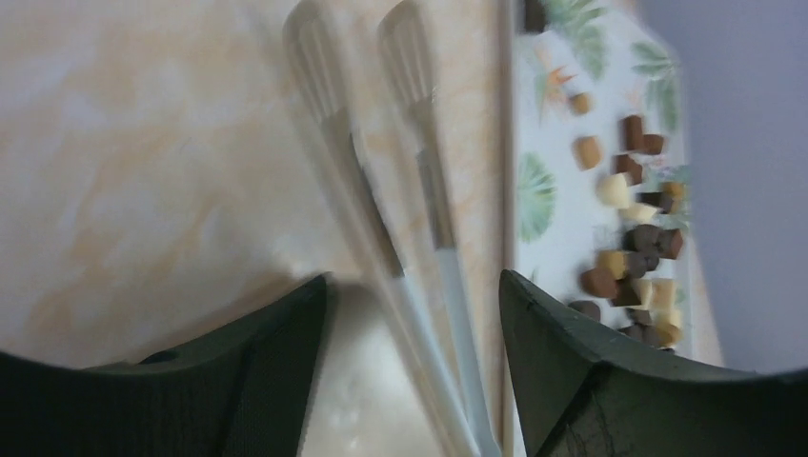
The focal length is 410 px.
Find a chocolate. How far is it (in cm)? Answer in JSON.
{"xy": [598, 285], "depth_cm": 34.6}
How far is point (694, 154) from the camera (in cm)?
54.4
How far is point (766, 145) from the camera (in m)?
0.489
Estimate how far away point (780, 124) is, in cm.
47.2
